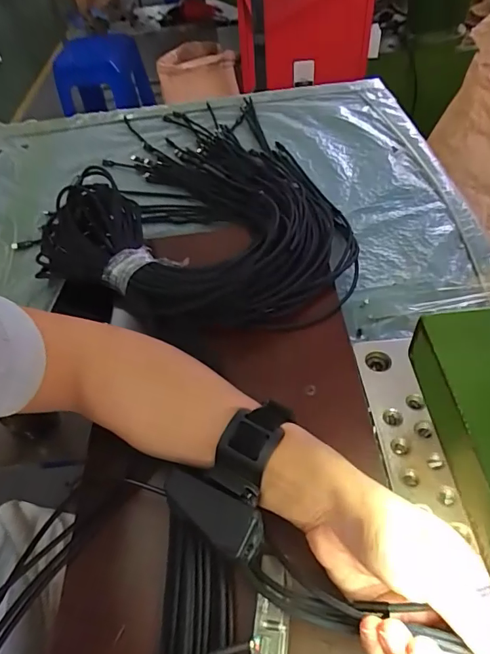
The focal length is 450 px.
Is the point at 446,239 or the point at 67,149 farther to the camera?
the point at 67,149

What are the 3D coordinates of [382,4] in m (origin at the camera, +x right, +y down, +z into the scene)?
(0.617, -1.450, 2.016)

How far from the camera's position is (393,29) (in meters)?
2.098

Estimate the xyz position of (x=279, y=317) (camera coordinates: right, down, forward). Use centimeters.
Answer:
(3.3, -0.9, 43.1)

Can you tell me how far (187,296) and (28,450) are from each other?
0.602 metres

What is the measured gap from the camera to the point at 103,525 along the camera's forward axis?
323 millimetres

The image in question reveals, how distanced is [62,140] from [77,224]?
0.355 metres

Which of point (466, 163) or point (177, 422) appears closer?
point (177, 422)

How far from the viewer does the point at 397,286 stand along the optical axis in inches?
19.22

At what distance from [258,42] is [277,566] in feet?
6.315

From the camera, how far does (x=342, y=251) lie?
0.508 m

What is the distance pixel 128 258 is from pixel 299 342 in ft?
0.628

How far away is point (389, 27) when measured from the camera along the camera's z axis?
6.892 ft

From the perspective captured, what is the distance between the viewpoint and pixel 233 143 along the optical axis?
0.709m

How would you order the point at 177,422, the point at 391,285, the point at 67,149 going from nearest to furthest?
the point at 177,422 → the point at 391,285 → the point at 67,149

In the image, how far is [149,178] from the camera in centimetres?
66.9

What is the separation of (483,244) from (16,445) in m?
0.800

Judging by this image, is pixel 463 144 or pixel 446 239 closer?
pixel 446 239

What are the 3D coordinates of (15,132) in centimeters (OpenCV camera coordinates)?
(-42.2, -35.7, 82.1)

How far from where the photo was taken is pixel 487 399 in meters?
0.194

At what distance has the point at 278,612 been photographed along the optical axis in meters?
0.270

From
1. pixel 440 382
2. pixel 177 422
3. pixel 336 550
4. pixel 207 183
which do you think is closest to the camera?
pixel 440 382

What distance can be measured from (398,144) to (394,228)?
20.2 centimetres
